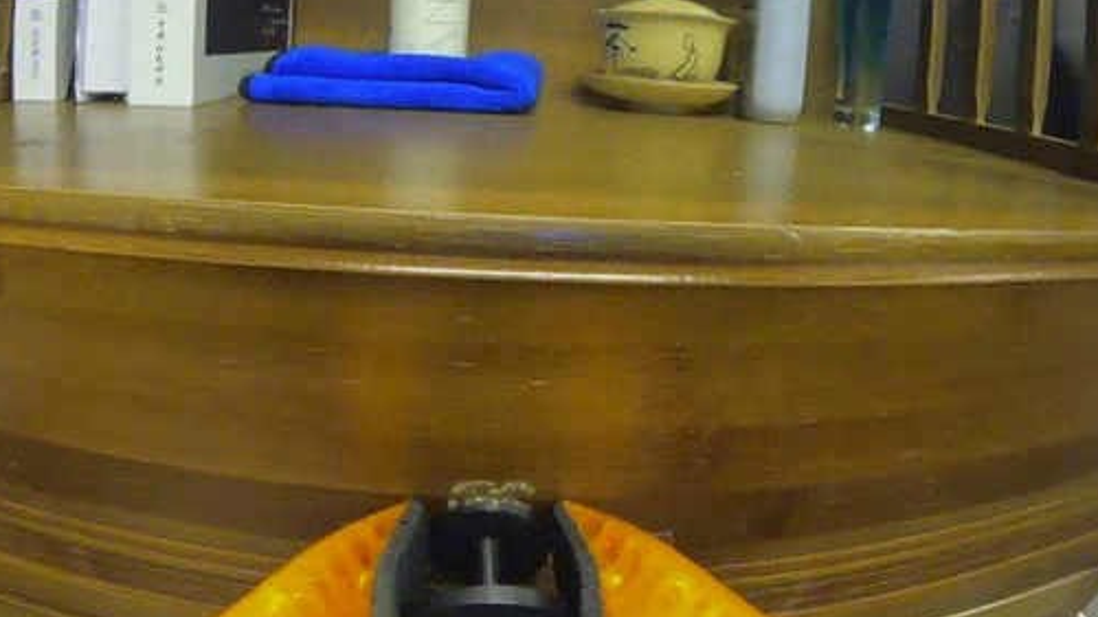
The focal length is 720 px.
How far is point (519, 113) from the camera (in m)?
0.332
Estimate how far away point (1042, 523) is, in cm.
14.8
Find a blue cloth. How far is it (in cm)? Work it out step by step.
Position in the image: (323, 77)
Endpoints: (251, 75), (541, 82)
Size in the image = √((541 − 251)² + (82 − 75)²) = 290 px
Physical size ≈ 13.8 cm
Distance from the camera = focal length × physical size / size in the image = 720 × 13.8 / 290 = 34.3 cm
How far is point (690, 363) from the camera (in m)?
0.135
